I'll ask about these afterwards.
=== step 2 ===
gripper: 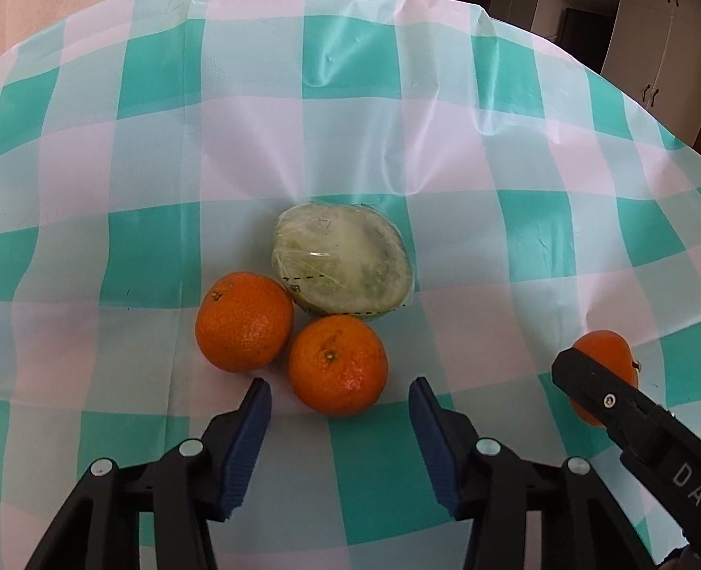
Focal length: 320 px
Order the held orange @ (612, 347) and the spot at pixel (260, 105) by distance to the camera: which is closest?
The held orange @ (612, 347).
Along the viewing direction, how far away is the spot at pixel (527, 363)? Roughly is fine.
153 mm.
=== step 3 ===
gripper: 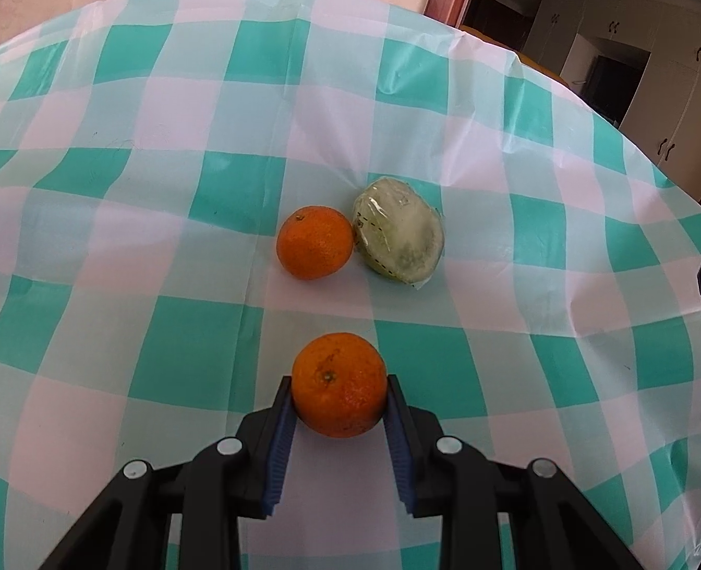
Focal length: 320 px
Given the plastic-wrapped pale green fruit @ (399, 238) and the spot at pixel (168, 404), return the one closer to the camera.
The spot at pixel (168, 404).
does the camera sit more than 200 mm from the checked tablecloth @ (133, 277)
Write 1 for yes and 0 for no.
0
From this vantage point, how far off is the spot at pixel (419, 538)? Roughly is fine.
96 mm.
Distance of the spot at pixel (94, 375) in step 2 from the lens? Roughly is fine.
112 mm.
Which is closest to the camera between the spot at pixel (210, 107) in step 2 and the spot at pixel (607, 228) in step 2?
The spot at pixel (210, 107) in step 2.
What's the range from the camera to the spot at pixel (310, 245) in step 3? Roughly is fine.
160 mm.
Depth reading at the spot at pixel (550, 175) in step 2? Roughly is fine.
177 mm.
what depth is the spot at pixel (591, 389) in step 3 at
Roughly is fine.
175 mm.
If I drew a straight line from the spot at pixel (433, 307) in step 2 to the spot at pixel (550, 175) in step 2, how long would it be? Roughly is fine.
126 mm.
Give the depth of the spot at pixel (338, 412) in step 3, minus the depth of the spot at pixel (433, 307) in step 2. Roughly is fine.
-70 mm.
